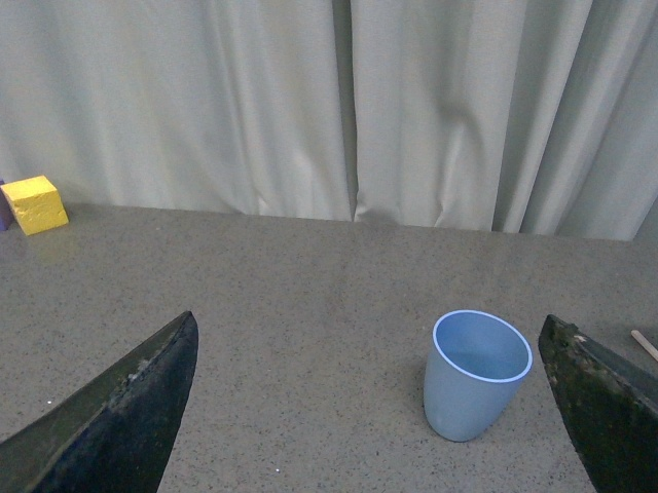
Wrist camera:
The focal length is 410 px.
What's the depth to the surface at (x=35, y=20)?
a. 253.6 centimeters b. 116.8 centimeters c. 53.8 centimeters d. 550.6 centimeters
c
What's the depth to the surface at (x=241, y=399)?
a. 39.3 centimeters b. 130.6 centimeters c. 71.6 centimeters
a
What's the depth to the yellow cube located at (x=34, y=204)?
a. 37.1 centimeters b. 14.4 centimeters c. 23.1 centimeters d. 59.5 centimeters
d
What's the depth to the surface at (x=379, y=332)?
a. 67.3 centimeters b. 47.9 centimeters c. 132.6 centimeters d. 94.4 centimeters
b
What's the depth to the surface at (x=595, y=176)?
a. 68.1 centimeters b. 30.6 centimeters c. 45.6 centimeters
a
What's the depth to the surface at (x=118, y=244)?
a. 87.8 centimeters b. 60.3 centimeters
b
